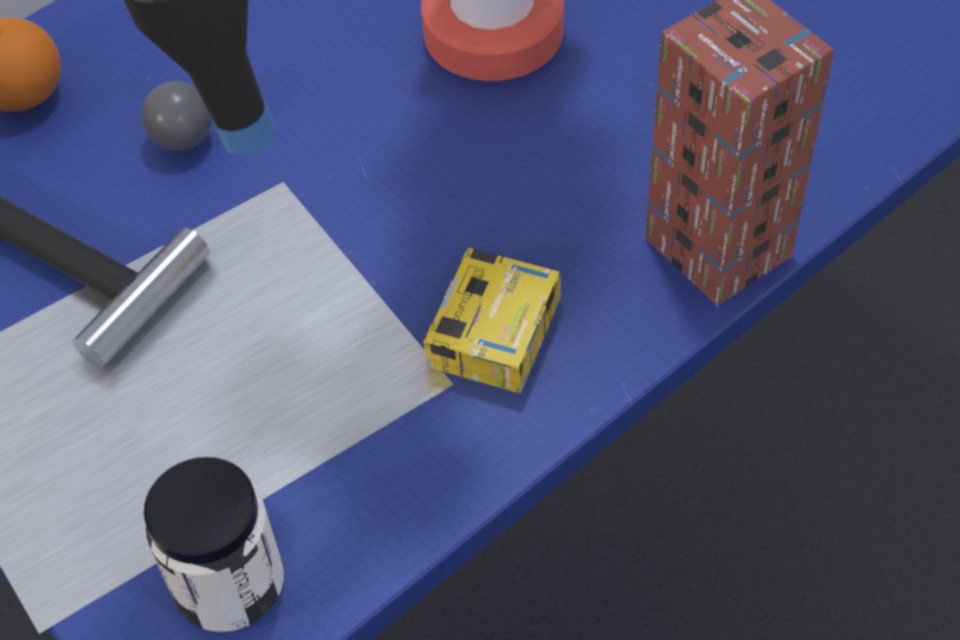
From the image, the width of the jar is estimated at 6 cm.
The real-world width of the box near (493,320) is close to 7 cm.
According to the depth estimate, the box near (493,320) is 99 cm from the camera.
